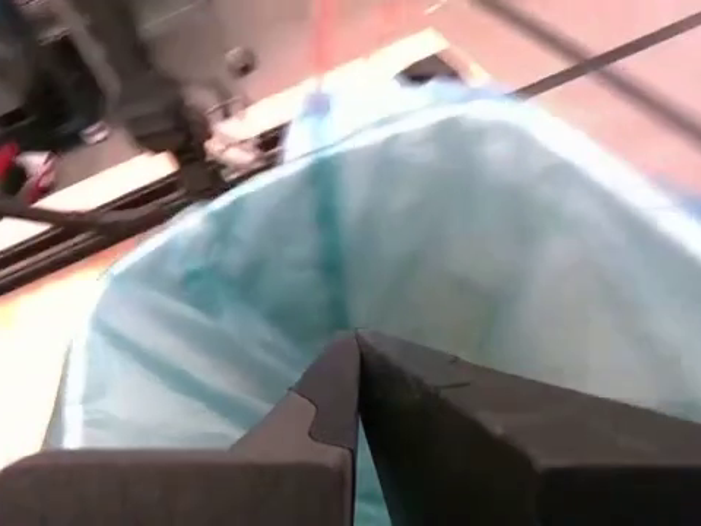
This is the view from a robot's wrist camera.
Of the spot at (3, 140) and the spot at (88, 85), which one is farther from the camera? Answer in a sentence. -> The spot at (88, 85) lies farther out.
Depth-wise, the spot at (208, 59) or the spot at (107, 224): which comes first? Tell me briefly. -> The spot at (107, 224), it seems.
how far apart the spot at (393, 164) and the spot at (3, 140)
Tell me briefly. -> 2.44 m
